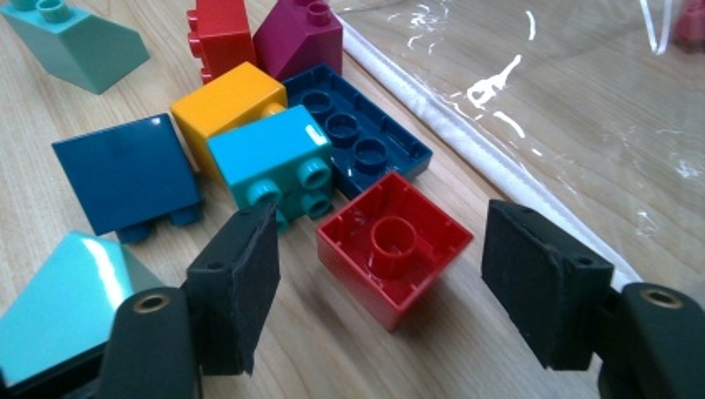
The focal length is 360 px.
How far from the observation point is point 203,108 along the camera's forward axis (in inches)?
4.39

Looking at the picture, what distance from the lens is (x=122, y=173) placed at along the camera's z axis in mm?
107

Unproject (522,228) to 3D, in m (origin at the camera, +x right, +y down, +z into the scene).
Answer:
(0.037, 0.006, 0.078)

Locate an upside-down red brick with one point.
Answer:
(396, 245)

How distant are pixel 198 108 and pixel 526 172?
11.6 centimetres

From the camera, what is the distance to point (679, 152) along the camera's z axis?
0.152 metres

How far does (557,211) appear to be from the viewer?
12.5 centimetres

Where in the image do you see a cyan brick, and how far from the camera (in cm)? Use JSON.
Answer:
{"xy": [271, 163], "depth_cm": 10.1}

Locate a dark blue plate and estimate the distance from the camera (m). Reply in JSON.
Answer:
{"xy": [358, 132], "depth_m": 0.134}

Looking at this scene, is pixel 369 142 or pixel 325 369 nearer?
pixel 325 369

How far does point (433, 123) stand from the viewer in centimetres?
14.9

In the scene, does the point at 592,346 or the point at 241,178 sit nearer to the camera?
the point at 592,346

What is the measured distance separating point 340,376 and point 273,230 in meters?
0.047

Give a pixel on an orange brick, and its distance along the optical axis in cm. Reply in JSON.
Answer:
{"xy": [225, 103], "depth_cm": 11.3}

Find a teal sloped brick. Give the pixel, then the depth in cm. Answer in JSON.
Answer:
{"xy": [67, 291], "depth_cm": 7.8}

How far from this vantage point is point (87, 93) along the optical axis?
0.157 meters

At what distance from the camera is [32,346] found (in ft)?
0.235

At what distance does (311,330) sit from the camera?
0.350 feet

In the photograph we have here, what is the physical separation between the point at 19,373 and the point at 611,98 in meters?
0.226

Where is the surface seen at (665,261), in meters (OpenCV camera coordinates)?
(0.108, 0.022, 0.124)

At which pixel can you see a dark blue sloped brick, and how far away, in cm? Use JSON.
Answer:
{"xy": [125, 170], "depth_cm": 10.7}

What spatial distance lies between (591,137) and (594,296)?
11.7 cm
